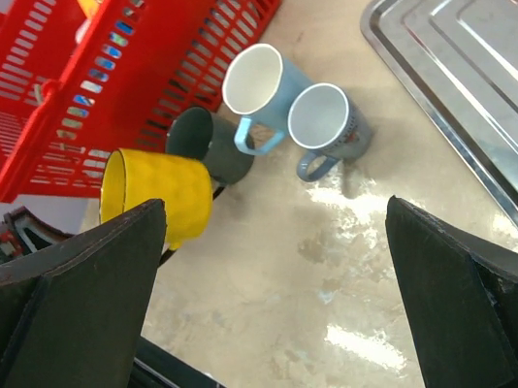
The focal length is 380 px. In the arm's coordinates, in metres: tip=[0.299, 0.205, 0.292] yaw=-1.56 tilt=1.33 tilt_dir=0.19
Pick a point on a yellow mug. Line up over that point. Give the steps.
Yellow mug: at (139, 177)
Where the gripper would land: (447, 271)
Gap right in the picture ≈ -0.186 m
Gap up in the picture ≈ 0.070 m
Picture right, in the arm's axes = (cos(yaw), sin(yaw)) = (cos(-1.56), sin(-1.56)) = (0.011, -1.000)
Picture up, in the arm's axes = (-sin(yaw), cos(yaw)) = (1.000, 0.011)
Move = gap right * picture right + gap up * picture up = -0.186 * (0.011, -1.000) + 0.070 * (1.000, 0.011) = (0.068, 0.187) m
Goal = tip + move = (0.299, 0.205) + (0.068, 0.187) = (0.367, 0.392) m
Length of the move = sqrt(0.068^2 + 0.187^2) = 0.199 m
Lined up to begin with (within 0.02 m)? 0.199 >= 0.02, so no
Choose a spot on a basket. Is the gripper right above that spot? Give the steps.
Basket: at (50, 102)
Where the gripper would land: (447, 271)
Gap right in the picture ≈ -0.306 m
Gap up in the picture ≈ 0.167 m
Picture right, in the arm's axes = (cos(yaw), sin(yaw)) = (cos(-1.56), sin(-1.56)) = (0.011, -1.000)
Picture up, in the arm's axes = (-sin(yaw), cos(yaw)) = (1.000, 0.011)
Move = gap right * picture right + gap up * picture up = -0.306 * (0.011, -1.000) + 0.167 * (1.000, 0.011) = (0.164, 0.308) m
Goal = tip + move = (0.299, 0.205) + (0.164, 0.308) = (0.463, 0.513) m
Length of the move = sqrt(0.164^2 + 0.308^2) = 0.349 m
Lined up (within 0.02 m)? 0.349 >= 0.02, so no
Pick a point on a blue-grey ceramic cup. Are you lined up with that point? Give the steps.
Blue-grey ceramic cup: at (326, 123)
Where the gripper would land: (447, 271)
Gap right in the picture ≈ -0.094 m
Gap up in the picture ≈ 0.165 m
Picture right, in the arm's axes = (cos(yaw), sin(yaw)) = (cos(-1.56), sin(-1.56)) = (0.011, -1.000)
Picture up, in the arm's axes = (-sin(yaw), cos(yaw)) = (1.000, 0.011)
Move = gap right * picture right + gap up * picture up = -0.094 * (0.011, -1.000) + 0.165 * (1.000, 0.011) = (0.164, 0.096) m
Goal = tip + move = (0.299, 0.205) + (0.164, 0.096) = (0.463, 0.301) m
Length of the move = sqrt(0.164^2 + 0.096^2) = 0.190 m
Lined up (within 0.02 m)? 0.190 >= 0.02, so no
